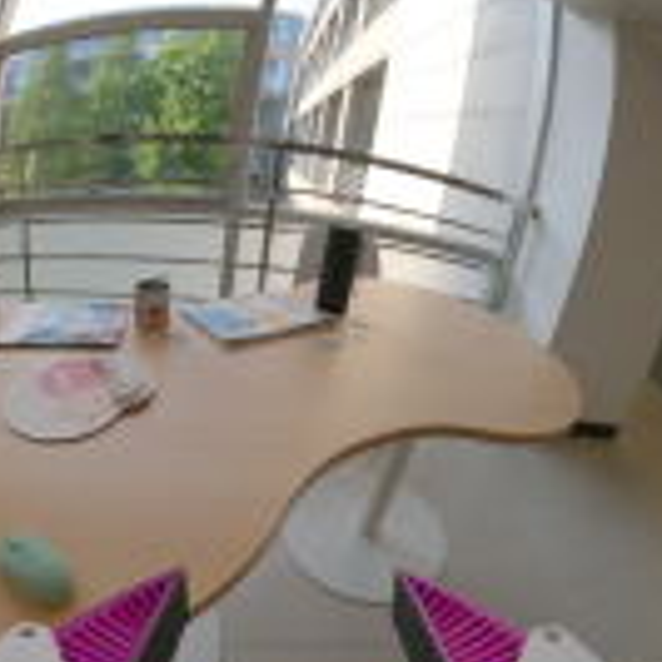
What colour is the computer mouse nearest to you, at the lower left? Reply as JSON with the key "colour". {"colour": "green"}
Please determine whether the book @ (246,321) is closer to the camera than the curved wooden table @ (231,420). nope
Okay, point (301,500) versus point (559,102): which one's closer to the camera? point (301,500)
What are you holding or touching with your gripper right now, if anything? Nothing; the gripper is empty.
Determine whether point (136,335) is positioned farther from the camera than the round light mouse mat @ (72,395). yep
How distant is the book @ (246,321) from the curved wooden table @ (231,420), in cm? Roughly is fine. Write numbers in words. thirty-three centimetres
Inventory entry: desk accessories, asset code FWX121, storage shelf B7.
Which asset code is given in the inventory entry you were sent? The asset code is FWX121.
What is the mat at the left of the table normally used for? It gives a computer mouse a smooth surface to move on.
